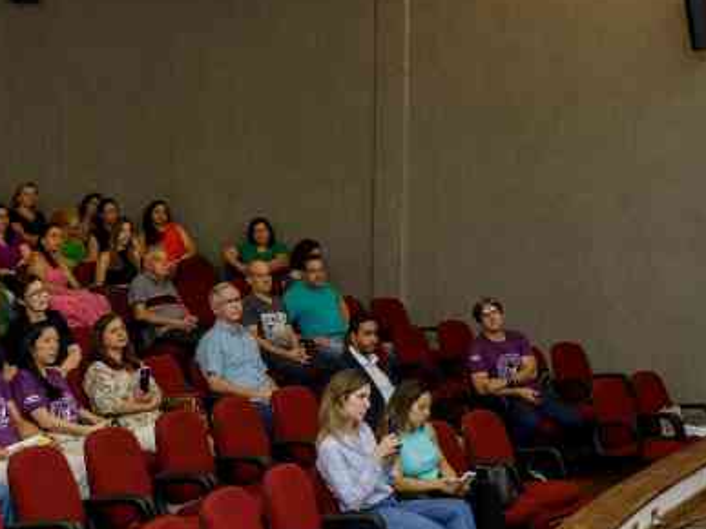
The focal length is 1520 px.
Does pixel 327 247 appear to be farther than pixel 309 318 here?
Yes

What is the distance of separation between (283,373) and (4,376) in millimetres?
2348

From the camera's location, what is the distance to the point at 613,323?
358 inches

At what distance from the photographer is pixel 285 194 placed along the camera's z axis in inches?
425

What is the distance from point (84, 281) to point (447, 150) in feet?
8.14

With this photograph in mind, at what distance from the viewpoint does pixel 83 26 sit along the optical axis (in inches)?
447

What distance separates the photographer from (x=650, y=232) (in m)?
8.88

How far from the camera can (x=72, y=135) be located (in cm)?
1139

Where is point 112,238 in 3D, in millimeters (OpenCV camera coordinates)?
(-1607, -184, 10245)

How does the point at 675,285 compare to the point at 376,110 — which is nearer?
the point at 675,285

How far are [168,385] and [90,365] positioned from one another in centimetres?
67

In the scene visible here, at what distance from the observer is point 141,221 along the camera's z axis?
11.2 metres

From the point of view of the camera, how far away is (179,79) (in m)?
11.2

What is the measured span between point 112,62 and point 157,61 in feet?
1.19

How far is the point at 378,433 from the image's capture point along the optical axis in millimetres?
5924

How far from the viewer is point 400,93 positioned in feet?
33.6

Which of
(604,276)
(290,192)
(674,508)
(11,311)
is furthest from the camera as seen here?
(290,192)

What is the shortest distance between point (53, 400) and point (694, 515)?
8.61 feet

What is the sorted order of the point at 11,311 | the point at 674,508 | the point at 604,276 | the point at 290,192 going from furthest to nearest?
1. the point at 290,192
2. the point at 604,276
3. the point at 11,311
4. the point at 674,508

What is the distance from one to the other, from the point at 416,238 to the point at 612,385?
8.67 ft

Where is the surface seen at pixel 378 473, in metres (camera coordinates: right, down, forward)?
(0.09, 0.75, 5.57)

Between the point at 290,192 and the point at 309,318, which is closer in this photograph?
the point at 309,318

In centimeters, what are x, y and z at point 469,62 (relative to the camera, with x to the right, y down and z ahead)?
(76, -131, 980)
